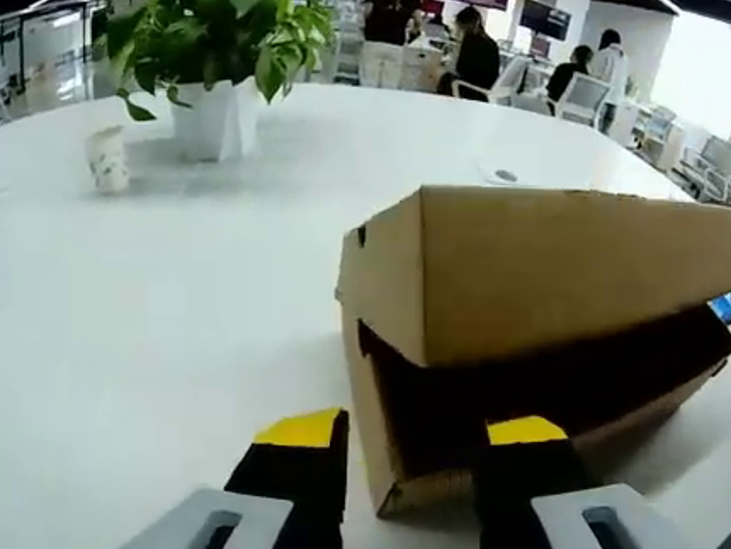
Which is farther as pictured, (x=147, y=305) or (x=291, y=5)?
(x=291, y=5)

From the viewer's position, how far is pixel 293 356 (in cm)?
26.2

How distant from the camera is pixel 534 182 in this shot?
1.821 feet

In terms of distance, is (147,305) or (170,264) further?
(170,264)

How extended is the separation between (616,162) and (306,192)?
0.833 metres

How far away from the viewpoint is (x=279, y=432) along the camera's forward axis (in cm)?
9.4

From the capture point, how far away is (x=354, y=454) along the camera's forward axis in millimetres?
207

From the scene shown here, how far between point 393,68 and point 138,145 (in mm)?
2514

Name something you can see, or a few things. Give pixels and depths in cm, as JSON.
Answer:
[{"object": "shoe box", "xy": [570, 308], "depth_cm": 8.1}, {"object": "potted plant", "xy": [213, 36], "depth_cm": 33.9}]

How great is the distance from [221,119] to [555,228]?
0.500 metres

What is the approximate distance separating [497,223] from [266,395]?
0.210 m

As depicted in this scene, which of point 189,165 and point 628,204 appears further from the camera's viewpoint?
point 189,165

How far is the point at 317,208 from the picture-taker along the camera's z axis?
16.63 inches

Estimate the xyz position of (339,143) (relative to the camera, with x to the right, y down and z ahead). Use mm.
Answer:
(-49, -222, 587)

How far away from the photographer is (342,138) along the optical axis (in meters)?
0.610

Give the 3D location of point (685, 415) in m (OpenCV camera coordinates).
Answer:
(0.290, 0.141, 0.214)

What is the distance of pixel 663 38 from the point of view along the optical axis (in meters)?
3.210

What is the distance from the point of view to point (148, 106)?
73.7 centimetres
